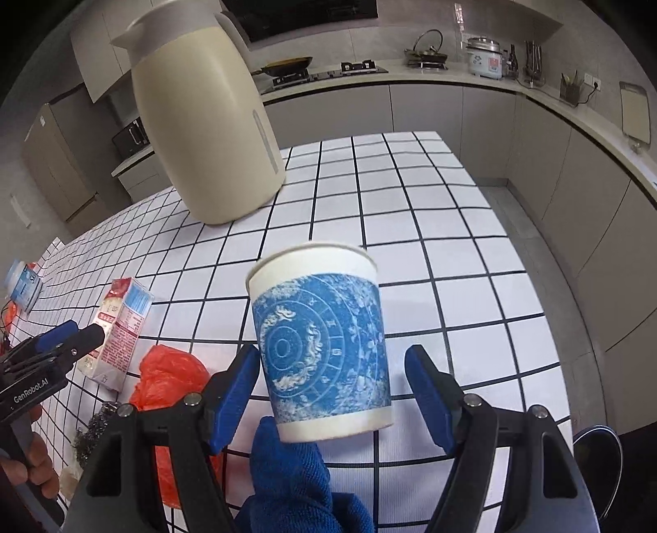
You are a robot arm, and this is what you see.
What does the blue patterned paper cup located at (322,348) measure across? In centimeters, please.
5.6cm wide.
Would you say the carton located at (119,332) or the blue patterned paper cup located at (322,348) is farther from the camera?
The carton is deeper.
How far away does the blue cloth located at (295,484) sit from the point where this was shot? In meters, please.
That's 0.089m.
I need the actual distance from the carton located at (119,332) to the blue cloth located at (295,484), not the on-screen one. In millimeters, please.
Approximately 201mm.
